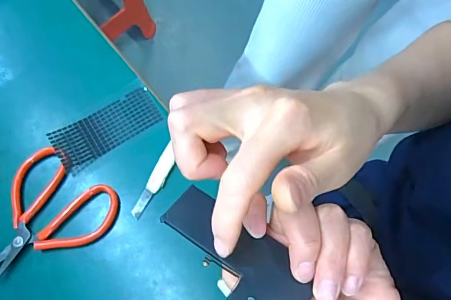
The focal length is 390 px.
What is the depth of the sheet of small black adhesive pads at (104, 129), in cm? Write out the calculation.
Edges: (56, 155), (155, 100)
True size ≈ 10.9 cm
Size in pixels = √((155 - 56)² + (155 - 100)²) = 113 px
Depth = focal length × true size / size in pixels = 390 × 10.9 / 113 = 37.6 cm
